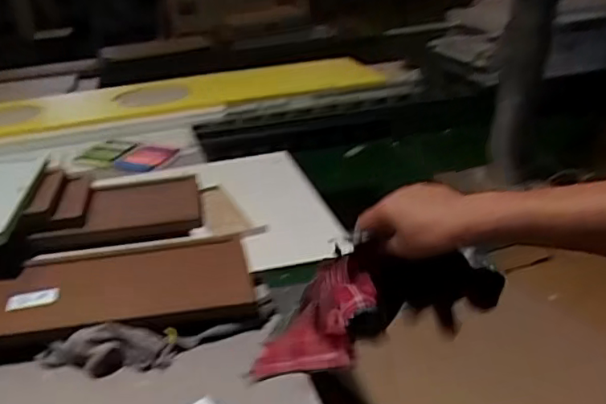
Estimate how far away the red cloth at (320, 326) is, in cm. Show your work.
Edge pixels: (349, 255), (256, 381)
Physical span ≈ 16.0 cm
Span in pixels = √((349 − 256)² + (381 − 255)²) = 157 px
Focal length ≈ 570 px
Distance = focal length × physical span / span in pixels = 570 × 16.0 / 157 = 58.1 cm
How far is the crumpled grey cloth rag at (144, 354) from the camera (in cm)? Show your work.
Edge pixels: (35, 360), (255, 328)
Physical span ≈ 35.0 cm
Span in pixels = √((255 − 35)² + (360 − 328)²) = 222 px
Distance = focal length × physical span / span in pixels = 570 × 35.0 / 222 = 89.9 cm
